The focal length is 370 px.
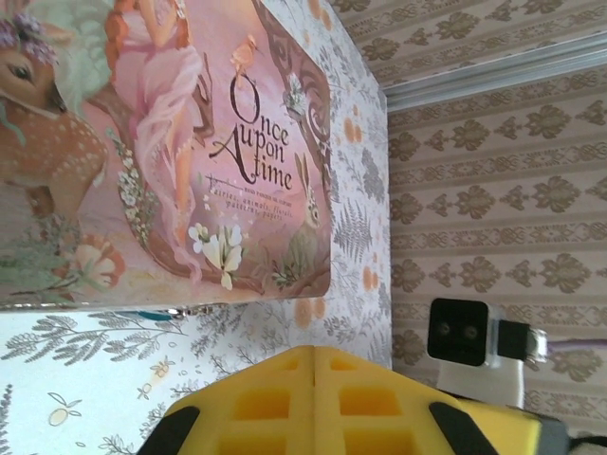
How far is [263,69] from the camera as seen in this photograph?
219mm

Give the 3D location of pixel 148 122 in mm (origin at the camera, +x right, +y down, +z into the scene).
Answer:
(-62, -41, 144)

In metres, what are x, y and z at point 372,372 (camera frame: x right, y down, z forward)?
(0.013, 0.029, 0.075)

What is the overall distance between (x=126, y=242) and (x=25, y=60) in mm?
62

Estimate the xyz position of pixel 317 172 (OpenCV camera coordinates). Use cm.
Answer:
(0.8, -4.1, 27.1)

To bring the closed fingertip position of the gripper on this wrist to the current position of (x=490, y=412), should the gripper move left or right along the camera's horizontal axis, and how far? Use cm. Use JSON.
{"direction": "right", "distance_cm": 7.0}

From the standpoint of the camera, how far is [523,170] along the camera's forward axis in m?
0.689

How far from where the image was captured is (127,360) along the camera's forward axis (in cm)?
22.0

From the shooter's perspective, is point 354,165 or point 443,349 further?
point 354,165

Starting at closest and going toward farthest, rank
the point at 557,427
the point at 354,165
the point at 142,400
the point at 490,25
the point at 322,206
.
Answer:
the point at 557,427 → the point at 142,400 → the point at 322,206 → the point at 354,165 → the point at 490,25

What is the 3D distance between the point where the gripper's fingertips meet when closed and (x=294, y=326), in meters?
0.306

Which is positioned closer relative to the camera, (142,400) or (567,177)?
(142,400)

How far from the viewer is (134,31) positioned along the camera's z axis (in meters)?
0.140

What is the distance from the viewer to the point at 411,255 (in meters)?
0.755

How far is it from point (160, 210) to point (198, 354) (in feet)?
0.526

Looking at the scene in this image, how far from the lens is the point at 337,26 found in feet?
1.858

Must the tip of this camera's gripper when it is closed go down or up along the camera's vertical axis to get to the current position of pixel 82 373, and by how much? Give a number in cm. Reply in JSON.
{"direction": "down", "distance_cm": 4.4}

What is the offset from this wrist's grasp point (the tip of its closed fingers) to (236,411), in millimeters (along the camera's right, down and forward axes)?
(-15, 0, -25)

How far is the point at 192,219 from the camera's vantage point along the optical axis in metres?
0.162

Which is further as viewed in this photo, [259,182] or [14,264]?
[259,182]

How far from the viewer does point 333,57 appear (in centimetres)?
54.5

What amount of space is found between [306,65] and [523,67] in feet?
2.081

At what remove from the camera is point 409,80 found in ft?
2.596

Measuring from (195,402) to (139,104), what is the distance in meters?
0.117

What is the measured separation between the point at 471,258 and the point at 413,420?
709 millimetres

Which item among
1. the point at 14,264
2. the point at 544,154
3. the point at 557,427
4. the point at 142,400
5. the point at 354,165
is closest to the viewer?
the point at 14,264

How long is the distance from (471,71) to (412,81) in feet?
0.388
